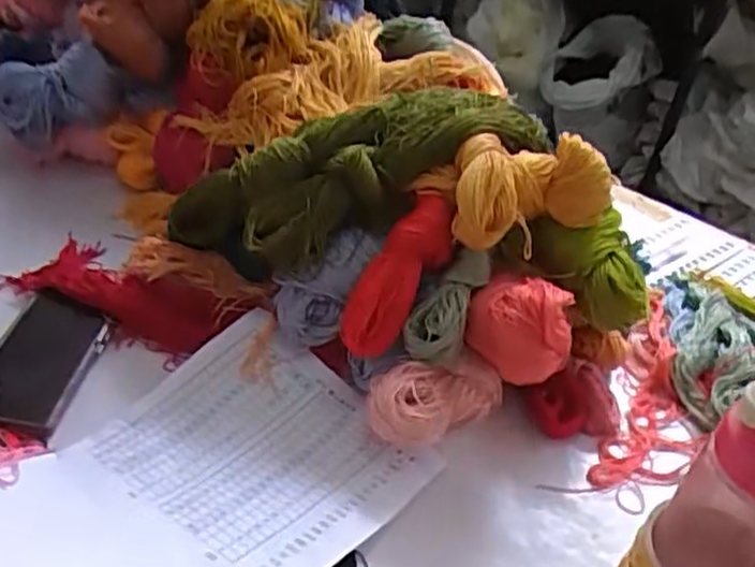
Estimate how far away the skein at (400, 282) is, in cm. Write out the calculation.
Edge pixels: (449, 201), (348, 350)
Real size ≈ 13.7 cm
Size in the image = √((449 − 348)² + (350 − 201)²) = 180 px
Focal length ≈ 750 px
Depth = focal length × real size ÷ size in the image = 750 × 13.7 ÷ 180 = 57.1 cm
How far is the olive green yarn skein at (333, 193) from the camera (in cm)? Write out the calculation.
Edge pixels: (188, 246), (502, 96)
Real size ≈ 28.5 cm
Size in the image = √((502 − 188)² + (246 − 96)²) = 348 px
Depth = focal length × real size ÷ size in the image = 750 × 28.5 ÷ 348 = 61.4 cm
